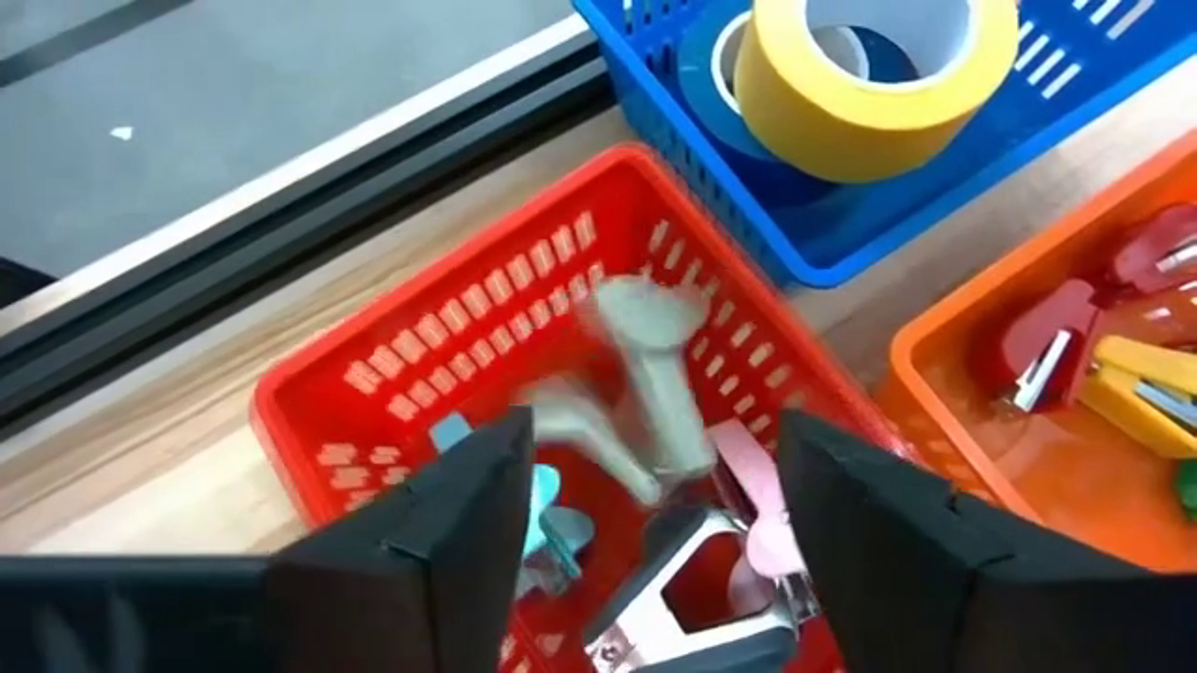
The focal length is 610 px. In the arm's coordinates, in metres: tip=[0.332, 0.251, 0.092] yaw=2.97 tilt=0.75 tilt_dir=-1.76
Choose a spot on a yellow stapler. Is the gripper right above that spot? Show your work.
Yellow stapler: at (1141, 382)
Where the gripper would land: (644, 484)
Gap right in the picture ≈ 0.145 m
Gap up in the picture ≈ 0.030 m
Picture right, in the arm's axes = (cos(yaw), sin(yaw)) = (cos(2.97), sin(2.97)) = (-0.985, 0.171)
Picture up, in the arm's axes = (-sin(yaw), cos(yaw)) = (-0.171, -0.985)
Move = gap right × picture right + gap up × picture up = 0.145 × (-0.985, 0.171) + 0.030 × (-0.171, -0.985) = (-0.148, -0.005) m
Target = tip + move = (0.332, 0.251) + (-0.148, -0.005) = (0.184, 0.246) m
Distance to move = √((-0.148)² + (-0.005)²) = 0.148 m
Lined up (within 0.02 m)? 0.148 ≥ 0.02, so no
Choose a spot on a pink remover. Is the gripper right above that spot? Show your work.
Pink remover: at (769, 544)
Where the gripper would land: (644, 484)
Gap right in the picture ≈ 0.028 m
Gap up in the picture ≈ -0.014 m
Picture right, in the arm's axes = (cos(yaw), sin(yaw)) = (cos(2.97), sin(2.97)) = (-0.985, 0.171)
Picture up, in the arm's axes = (-sin(yaw), cos(yaw)) = (-0.171, -0.985)
Move = gap right × picture right + gap up × picture up = 0.028 × (-0.985, 0.171) + (-0.014) × (-0.171, -0.985) = (-0.025, 0.019) m
Target = tip + move = (0.332, 0.251) + (-0.025, 0.019) = (0.307, 0.270) m
Distance to move = √((-0.025)² + 0.019²) = 0.031 m
Lined up (within 0.02 m)? 0.031 ≥ 0.02, so no
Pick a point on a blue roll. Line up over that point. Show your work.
Blue roll: at (715, 73)
Where the gripper would land: (644, 484)
Gap right in the picture ≈ 0.021 m
Gap up in the picture ≈ 0.107 m
Picture right, in the arm's axes = (cos(yaw), sin(yaw)) = (cos(2.97), sin(2.97)) = (-0.985, 0.171)
Picture up, in the arm's axes = (-sin(yaw), cos(yaw)) = (-0.171, -0.985)
Move = gap right × picture right + gap up × picture up = 0.021 × (-0.985, 0.171) + 0.107 × (-0.171, -0.985) = (-0.039, -0.102) m
Target = tip + move = (0.332, 0.251) + (-0.039, -0.102) = (0.293, 0.149) m
Distance to move = √((-0.039)² + (-0.102)²) = 0.109 m
Lined up already (within 0.02 m)? 0.109 ≥ 0.02, so no
